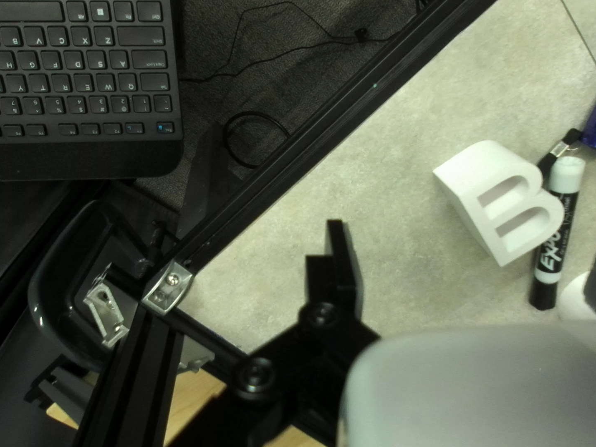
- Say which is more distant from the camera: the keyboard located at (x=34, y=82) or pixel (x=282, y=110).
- Pixel (x=282, y=110) is deeper.
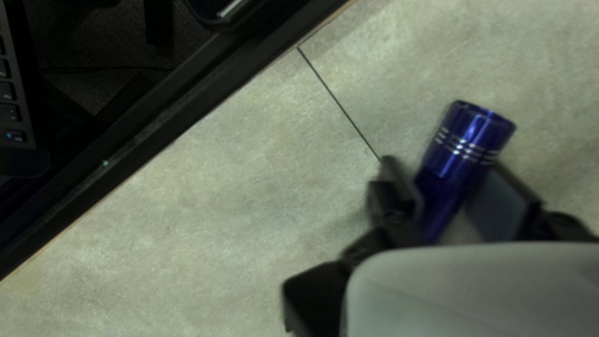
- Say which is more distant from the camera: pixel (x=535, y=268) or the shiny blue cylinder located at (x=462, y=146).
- The shiny blue cylinder located at (x=462, y=146) is deeper.
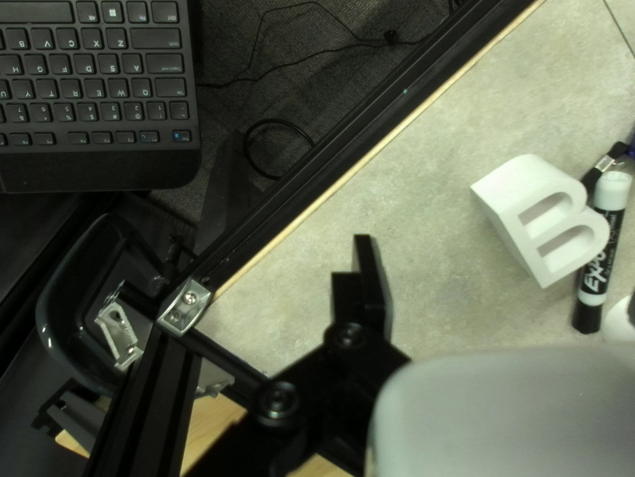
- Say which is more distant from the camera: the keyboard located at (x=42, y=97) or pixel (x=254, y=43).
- Pixel (x=254, y=43) is deeper.
